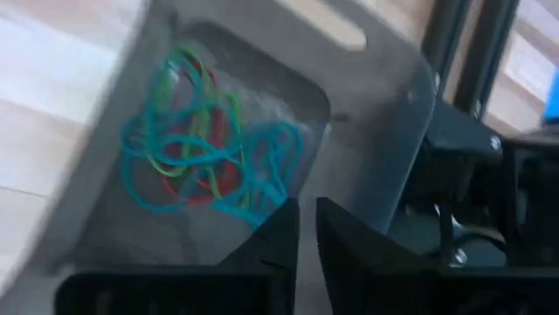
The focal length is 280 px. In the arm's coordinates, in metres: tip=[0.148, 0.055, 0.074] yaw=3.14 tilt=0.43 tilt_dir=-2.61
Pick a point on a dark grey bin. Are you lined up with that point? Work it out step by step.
Dark grey bin: at (376, 96)
Spot straight below the gripper: (247, 167)
Error right in the image ≈ 0.110 m
Error up in the image ≈ 0.052 m
Image right, in the arm's axes = (cos(yaw), sin(yaw)) = (cos(3.14), sin(3.14)) = (-1.000, 0.002)
Image up, in the arm's axes = (-sin(yaw), cos(yaw)) = (-0.002, -1.000)
Move = error right × image right + error up × image up = 0.110 × (-1.000, 0.002) + 0.052 × (-0.002, -1.000) = (-0.110, -0.052) m
New position = tip + move = (0.148, 0.055) + (-0.110, -0.052) = (0.038, 0.003) m
Distance to move = √((-0.110)² + (-0.052)²) = 0.122 m
Lined up (within 0.02 m)? 0.122 ≥ 0.02, so no
